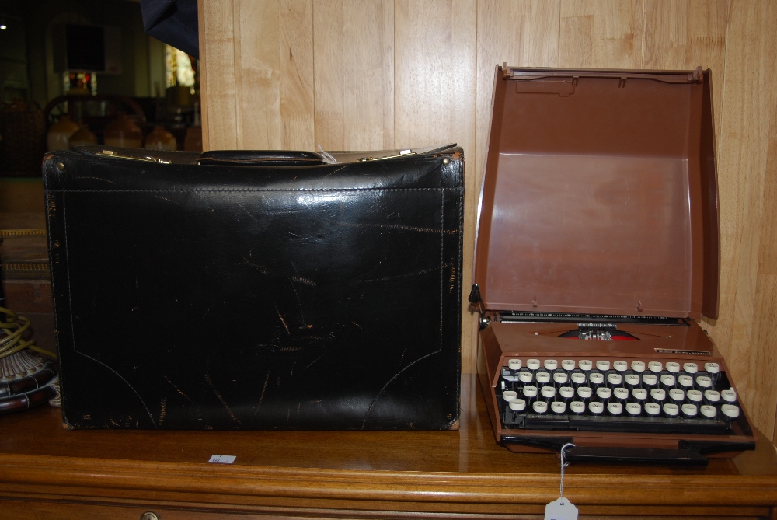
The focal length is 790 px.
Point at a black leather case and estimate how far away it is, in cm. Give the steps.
Location: (258, 291)
Endpoints: (53, 281), (460, 297)
Size in pixels = √((460 - 53)² + (297 - 281)²) = 407 px
Actual size ≈ 42.0 cm
Depth = focal length · actual size / size in pixels = 790 · 42.0 / 407 = 81.5 cm
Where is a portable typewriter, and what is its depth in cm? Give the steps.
Location: (604, 268)
Endpoints: (585, 72), (619, 458)
Size in pixels = √((619 - 585)² + (458 - 72)²) = 387 px
Actual size ≈ 46.5 cm
Depth = focal length · actual size / size in pixels = 790 · 46.5 / 387 = 94.9 cm
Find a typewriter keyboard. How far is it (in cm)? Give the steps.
Location: (616, 395)
Endpoints: (497, 392), (737, 402)
Size in pixels = √((737 - 497)² + (402 - 392)²) = 240 px
Actual size ≈ 24.7 cm
Depth = focal length · actual size / size in pixels = 790 · 24.7 / 240 = 81.3 cm
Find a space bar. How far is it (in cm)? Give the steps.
Location: (625, 424)
Endpoints: (526, 421), (726, 427)
Size in pixels = √((726 - 526)² + (427 - 421)²) = 200 px
Actual size ≈ 20.1 cm
Depth = focal length · actual size / size in pixels = 790 · 20.1 / 200 = 79.4 cm
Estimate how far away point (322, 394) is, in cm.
82.8
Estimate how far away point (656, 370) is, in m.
0.823
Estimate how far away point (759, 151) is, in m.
0.998
